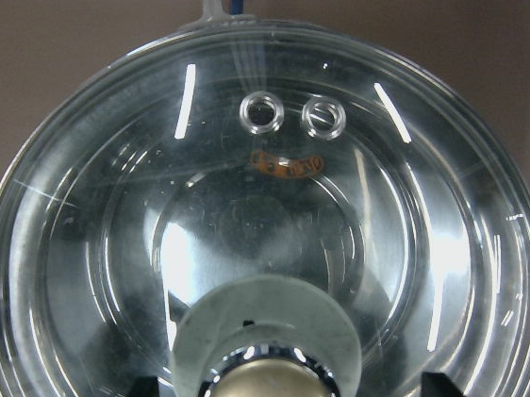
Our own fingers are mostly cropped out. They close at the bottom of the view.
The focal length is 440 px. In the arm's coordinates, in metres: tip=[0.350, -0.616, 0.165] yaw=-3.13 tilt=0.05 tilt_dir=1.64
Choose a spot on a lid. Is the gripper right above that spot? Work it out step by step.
Lid: at (237, 151)
Where the gripper would land: (286, 384)
Error right in the picture ~ -0.020 m
Error up in the picture ~ 0.085 m
Picture right, in the arm's axes = (cos(yaw), sin(yaw)) = (cos(-3.13), sin(-3.13)) = (-1.000, -0.012)
Picture up, in the arm's axes = (-sin(yaw), cos(yaw)) = (0.012, -1.000)
Move = error right * picture right + error up * picture up = -0.020 * (-1.000, -0.012) + 0.085 * (0.012, -1.000) = (0.021, -0.085) m
New position = tip + move = (0.350, -0.616) + (0.021, -0.085) = (0.371, -0.701) m
Length of the move = sqrt(0.021**2 + (-0.085)**2) = 0.088 m
Lined up (within 0.02 m)? 0.088 >= 0.02, so no
